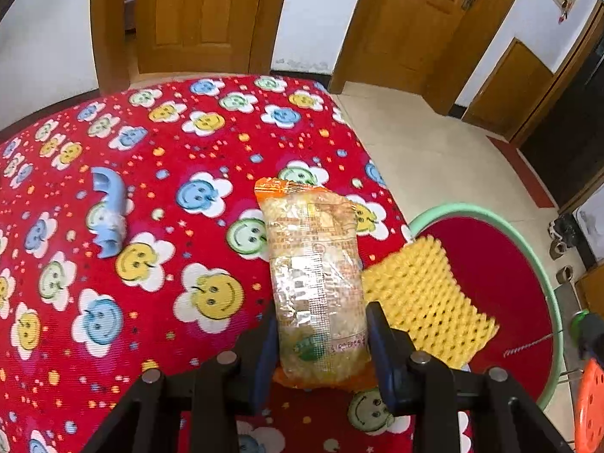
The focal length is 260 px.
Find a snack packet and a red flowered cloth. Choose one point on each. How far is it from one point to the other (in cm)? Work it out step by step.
Snack packet: at (314, 263), depth ≈ 10.2 cm
Red flowered cloth: at (124, 313), depth ≈ 10.7 cm
Gap in the image plane ≈ 10.9 cm
Depth gap = 10.7 - 10.2 = 0.5 cm
Straight-line distance = √(gap in the image plane² + depth gap²) = √(10.9² + 0.5²) = 10.9 cm
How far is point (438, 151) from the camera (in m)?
1.356
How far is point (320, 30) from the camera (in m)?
1.012
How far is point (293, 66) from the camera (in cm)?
117.3
